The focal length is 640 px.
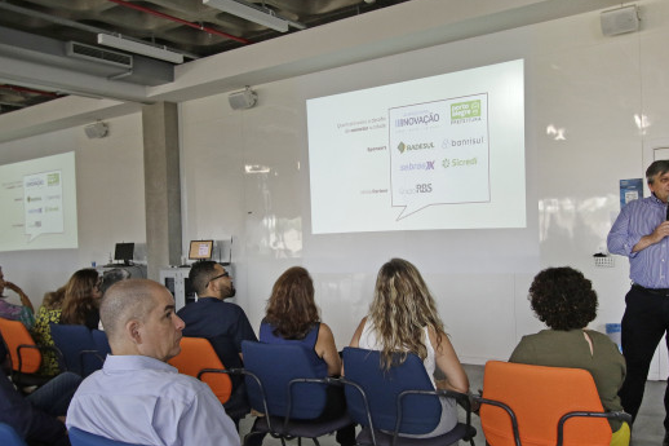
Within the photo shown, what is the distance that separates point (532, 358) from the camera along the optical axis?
2513 mm

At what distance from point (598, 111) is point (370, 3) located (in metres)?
2.54

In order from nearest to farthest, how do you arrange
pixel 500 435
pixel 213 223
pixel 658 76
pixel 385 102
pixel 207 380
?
pixel 500 435 → pixel 207 380 → pixel 658 76 → pixel 385 102 → pixel 213 223

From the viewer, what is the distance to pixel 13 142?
11560 mm

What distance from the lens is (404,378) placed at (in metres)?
2.56

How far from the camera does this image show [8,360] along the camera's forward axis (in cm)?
436

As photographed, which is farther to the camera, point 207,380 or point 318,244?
point 318,244

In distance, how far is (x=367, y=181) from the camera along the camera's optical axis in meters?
7.11

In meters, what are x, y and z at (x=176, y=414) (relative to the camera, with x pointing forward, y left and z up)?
(1.58, 0.40, -0.48)

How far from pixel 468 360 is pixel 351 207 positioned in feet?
6.89

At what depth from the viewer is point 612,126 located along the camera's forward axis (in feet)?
19.0

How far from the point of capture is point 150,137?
895cm

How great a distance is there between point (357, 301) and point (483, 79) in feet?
9.10

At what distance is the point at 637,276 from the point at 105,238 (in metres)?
8.19

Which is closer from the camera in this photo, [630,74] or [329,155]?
[630,74]

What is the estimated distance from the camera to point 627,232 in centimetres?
385

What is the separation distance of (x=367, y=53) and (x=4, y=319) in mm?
4541

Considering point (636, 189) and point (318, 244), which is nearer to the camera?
point (636, 189)

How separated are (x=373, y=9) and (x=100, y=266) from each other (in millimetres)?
5693

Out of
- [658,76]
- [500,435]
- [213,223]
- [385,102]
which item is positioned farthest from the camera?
[213,223]

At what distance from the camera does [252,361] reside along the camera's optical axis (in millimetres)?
2990

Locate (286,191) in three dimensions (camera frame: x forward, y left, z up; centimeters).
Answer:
(792, 61, 38)

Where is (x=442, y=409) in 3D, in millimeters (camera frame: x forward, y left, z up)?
(2604, -441, -764)
